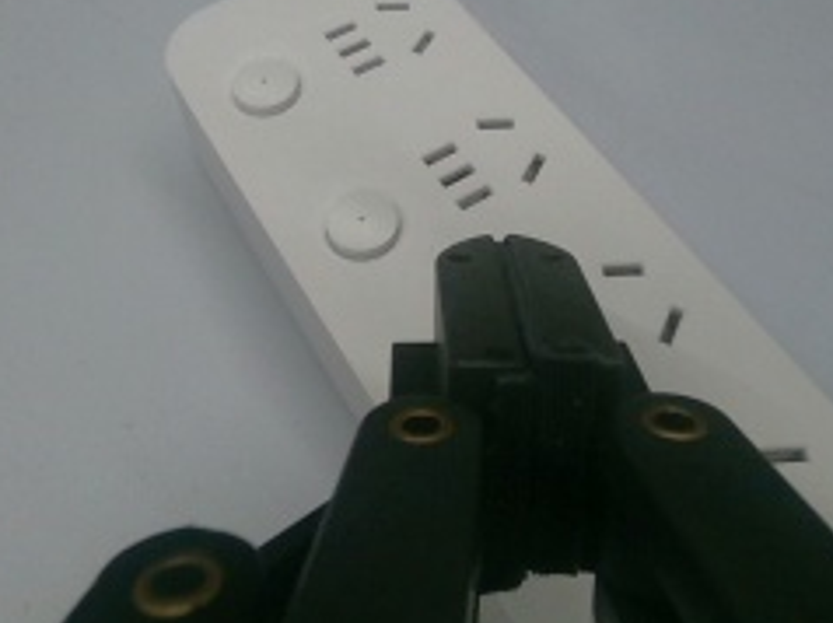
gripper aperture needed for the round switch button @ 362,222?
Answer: 1.4 cm
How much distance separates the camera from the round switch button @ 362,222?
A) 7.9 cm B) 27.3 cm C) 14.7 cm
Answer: C)
